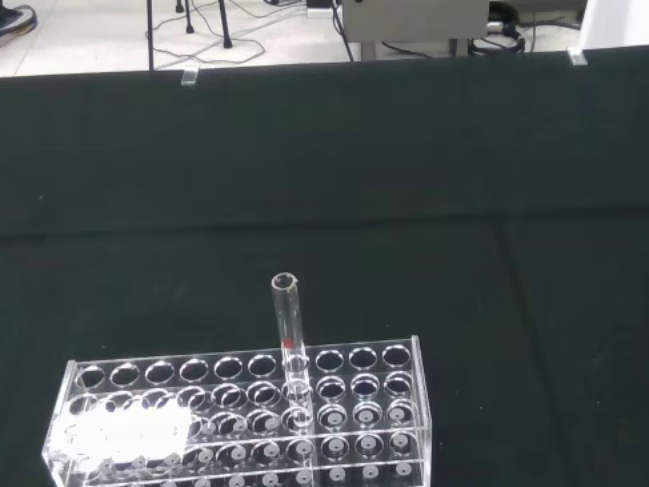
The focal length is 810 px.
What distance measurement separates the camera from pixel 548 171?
2.843 ft

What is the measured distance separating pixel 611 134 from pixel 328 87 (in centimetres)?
34.7

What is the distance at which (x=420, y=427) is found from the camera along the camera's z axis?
535 millimetres

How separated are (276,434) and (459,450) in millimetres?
136

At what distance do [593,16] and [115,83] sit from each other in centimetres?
147.5

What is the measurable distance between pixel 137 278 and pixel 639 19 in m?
1.541

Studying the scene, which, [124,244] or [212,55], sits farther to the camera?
[212,55]

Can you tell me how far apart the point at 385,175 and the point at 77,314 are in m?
0.344

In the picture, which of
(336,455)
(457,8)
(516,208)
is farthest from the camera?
(457,8)

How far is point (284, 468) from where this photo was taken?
581 mm

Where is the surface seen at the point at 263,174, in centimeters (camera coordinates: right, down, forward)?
(-6.6, -7.5, 88.6)

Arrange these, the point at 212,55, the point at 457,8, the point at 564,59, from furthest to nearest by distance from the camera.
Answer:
the point at 212,55 → the point at 457,8 → the point at 564,59

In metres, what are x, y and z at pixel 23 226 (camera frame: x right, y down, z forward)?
(-0.299, -0.017, 0.835)

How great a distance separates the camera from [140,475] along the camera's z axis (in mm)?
587

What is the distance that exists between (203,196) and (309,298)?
19.6 cm

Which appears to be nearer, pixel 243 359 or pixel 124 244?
pixel 243 359

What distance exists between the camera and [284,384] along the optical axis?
1.975 ft

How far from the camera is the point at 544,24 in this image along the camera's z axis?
109.55 inches

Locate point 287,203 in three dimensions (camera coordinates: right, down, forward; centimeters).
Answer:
(-3.8, -4.1, 84.4)

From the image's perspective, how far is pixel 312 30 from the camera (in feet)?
9.317

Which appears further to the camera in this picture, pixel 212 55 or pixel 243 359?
pixel 212 55

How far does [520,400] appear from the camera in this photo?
2.069ft

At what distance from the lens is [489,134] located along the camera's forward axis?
92.7 cm
